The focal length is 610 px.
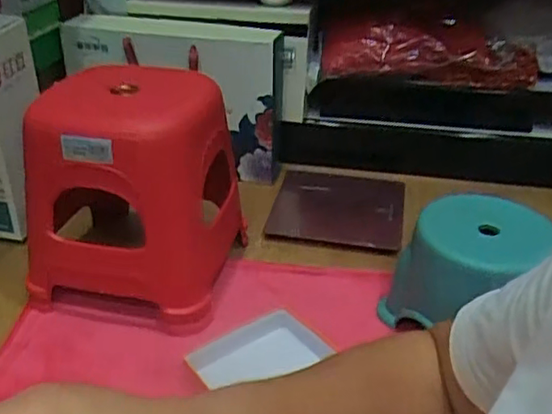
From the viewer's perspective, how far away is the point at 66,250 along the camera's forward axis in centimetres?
91.6

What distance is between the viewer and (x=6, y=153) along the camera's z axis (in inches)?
41.63

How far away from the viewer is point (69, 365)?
2.934ft

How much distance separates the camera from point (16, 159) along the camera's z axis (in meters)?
1.071

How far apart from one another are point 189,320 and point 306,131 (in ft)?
2.069

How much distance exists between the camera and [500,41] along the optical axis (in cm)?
128.6

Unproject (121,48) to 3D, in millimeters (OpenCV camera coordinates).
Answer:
(-324, -331, 1260)

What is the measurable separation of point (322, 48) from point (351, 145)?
9.26 inches

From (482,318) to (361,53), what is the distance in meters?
1.025

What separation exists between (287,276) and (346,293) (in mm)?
111

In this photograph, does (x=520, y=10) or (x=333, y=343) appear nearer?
(x=333, y=343)

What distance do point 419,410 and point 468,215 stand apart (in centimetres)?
58.5

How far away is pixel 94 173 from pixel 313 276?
0.441 meters

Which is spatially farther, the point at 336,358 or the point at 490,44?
the point at 490,44

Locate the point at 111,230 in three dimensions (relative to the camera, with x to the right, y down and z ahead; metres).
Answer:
(-0.336, 0.049, 1.226)

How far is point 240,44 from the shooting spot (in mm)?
1251

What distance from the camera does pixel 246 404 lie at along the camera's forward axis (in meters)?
0.313

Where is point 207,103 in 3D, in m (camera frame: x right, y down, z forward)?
(-0.104, -0.156, 0.912)

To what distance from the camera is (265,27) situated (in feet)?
4.256

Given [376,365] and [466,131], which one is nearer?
[376,365]

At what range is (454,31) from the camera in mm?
1256

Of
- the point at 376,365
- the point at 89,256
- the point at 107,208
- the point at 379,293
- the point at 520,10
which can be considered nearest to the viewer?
the point at 376,365

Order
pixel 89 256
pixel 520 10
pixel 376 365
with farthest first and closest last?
pixel 520 10
pixel 89 256
pixel 376 365
